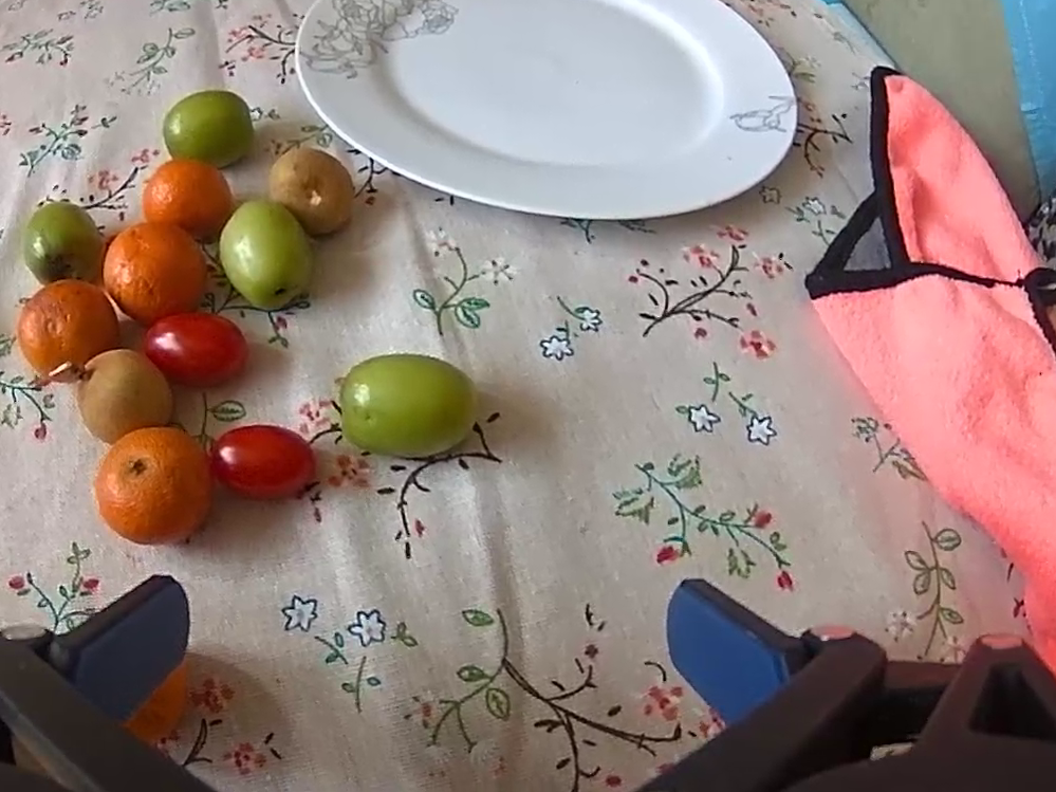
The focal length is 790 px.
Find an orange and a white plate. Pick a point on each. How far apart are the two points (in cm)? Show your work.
Orange: at (152, 475), depth: about 18.7 cm
White plate: at (522, 74), depth: about 29.6 cm
Offset across the image: about 18.4 cm
Depth offset = 29.6 - 18.7 = 10.9 cm
Total distance = sqrt(offset across the image^2 + depth offset^2) = sqrt(18.4^2 + 10.9^2) = 21.4 cm
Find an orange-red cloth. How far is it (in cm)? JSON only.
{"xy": [933, 294], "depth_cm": 21.6}
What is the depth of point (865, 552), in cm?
19.9
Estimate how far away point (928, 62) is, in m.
0.307
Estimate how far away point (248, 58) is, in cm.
30.9
